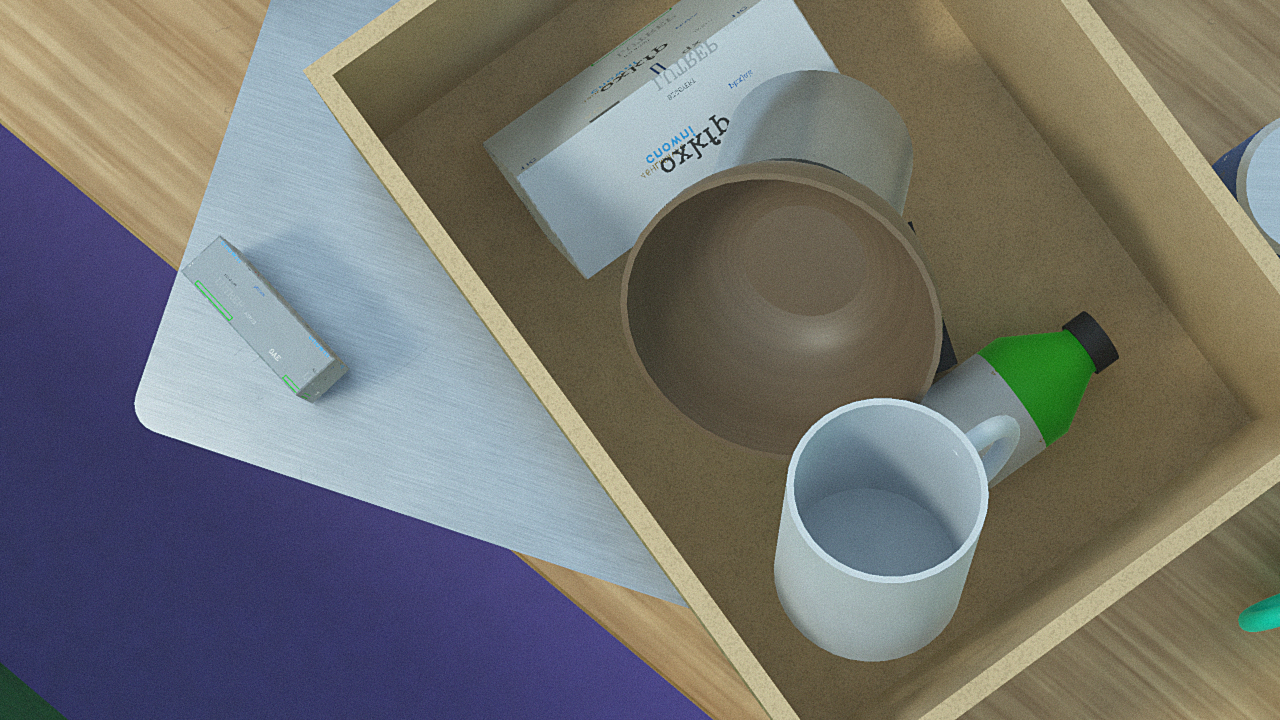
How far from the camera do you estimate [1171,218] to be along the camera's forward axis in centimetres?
136.0

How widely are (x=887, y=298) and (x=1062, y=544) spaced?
0.723 feet

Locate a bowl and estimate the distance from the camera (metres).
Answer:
(779, 304), 1.352 metres

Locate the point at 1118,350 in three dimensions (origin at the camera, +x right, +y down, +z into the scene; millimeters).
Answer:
(247, -5, 1490)

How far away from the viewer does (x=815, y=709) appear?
1.477m

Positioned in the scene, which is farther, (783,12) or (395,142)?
(395,142)

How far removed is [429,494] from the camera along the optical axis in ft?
4.878

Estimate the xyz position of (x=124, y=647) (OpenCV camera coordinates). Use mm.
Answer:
(-404, 225, 2264)

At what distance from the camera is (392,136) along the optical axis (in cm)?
149.7

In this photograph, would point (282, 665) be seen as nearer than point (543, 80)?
No

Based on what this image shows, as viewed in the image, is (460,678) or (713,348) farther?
(460,678)

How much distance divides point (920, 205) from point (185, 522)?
3.109 feet

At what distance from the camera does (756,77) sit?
1402mm

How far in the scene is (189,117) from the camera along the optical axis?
1.503 metres

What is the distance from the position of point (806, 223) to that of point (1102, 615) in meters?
0.298

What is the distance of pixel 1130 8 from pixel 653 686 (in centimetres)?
90.7

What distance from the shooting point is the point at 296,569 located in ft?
7.442

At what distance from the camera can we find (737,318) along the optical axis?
1355 millimetres
